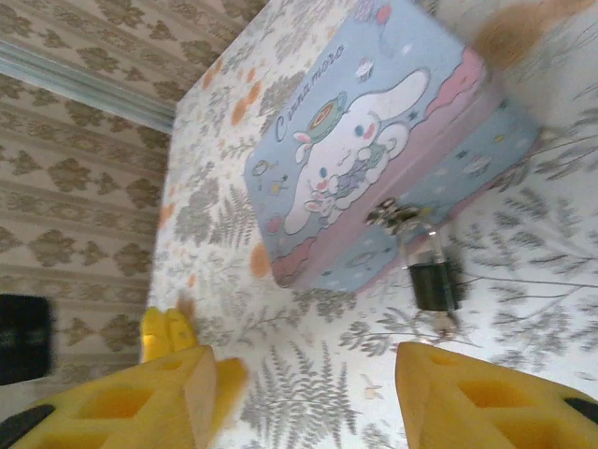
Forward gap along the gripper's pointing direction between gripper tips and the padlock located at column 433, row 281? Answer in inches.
approximately 4.4 inches

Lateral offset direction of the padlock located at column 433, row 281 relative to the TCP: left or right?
right

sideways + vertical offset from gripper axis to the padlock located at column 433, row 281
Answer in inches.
right 3.1 inches / down 2.0 inches

